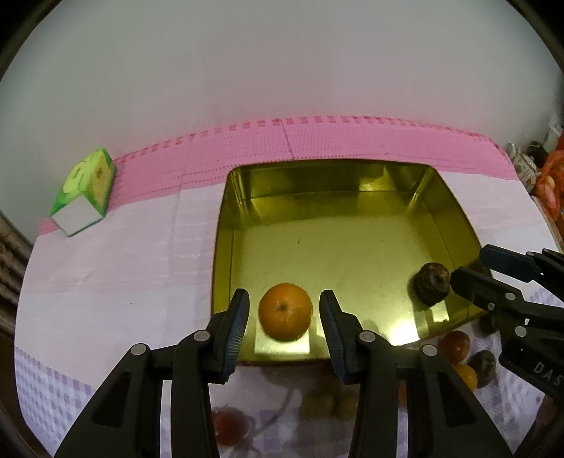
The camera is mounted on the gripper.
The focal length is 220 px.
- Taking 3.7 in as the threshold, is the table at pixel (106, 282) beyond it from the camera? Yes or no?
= yes
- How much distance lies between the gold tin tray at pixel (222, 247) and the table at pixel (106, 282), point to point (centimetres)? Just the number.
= 16.8
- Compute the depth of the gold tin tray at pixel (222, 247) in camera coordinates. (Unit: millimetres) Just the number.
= 170
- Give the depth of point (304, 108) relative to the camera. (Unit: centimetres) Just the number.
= 33.8
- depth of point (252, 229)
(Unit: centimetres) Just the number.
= 22.2
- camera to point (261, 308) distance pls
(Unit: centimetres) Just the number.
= 15.1
